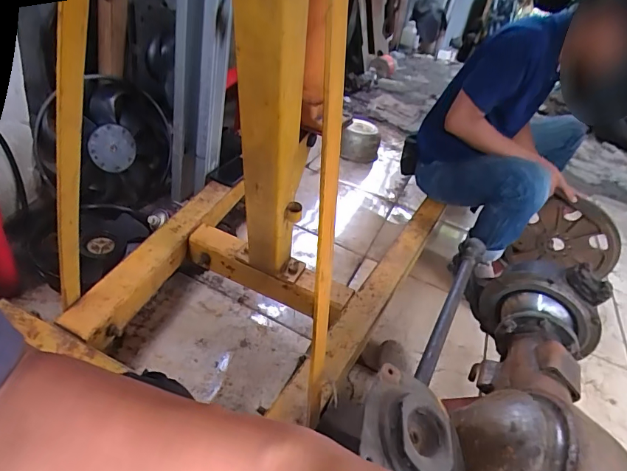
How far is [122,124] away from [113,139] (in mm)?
45

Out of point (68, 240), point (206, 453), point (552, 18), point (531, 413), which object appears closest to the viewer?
point (206, 453)

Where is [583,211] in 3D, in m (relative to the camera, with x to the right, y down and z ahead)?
(0.697, -0.062, 1.077)

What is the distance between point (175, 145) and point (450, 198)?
73.5cm

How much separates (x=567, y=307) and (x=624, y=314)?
74.5cm

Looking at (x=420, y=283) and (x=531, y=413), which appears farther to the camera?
(x=420, y=283)

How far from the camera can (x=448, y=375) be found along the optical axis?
999 millimetres

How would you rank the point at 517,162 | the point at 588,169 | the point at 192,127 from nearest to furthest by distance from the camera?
the point at 517,162
the point at 192,127
the point at 588,169

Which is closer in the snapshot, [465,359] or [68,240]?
[68,240]

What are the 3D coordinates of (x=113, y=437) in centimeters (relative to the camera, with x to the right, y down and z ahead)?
(-10.9, 11.0, 22.7)

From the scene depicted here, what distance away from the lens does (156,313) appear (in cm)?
92.6

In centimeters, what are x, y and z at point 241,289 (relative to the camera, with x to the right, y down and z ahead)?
(-17.7, 13.1, 102.4)

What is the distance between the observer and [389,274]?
960mm

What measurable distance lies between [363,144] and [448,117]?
2.080 feet

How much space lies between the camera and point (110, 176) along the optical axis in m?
1.05

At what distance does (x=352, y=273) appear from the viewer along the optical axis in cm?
120.3

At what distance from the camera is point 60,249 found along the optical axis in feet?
2.01

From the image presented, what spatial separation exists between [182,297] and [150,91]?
21.06 inches

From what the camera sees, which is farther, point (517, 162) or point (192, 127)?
point (192, 127)

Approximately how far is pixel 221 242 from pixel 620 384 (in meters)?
1.04

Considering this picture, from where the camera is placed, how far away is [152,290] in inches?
32.09

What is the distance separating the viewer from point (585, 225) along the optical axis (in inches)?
43.29

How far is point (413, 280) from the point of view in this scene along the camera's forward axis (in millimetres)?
1223
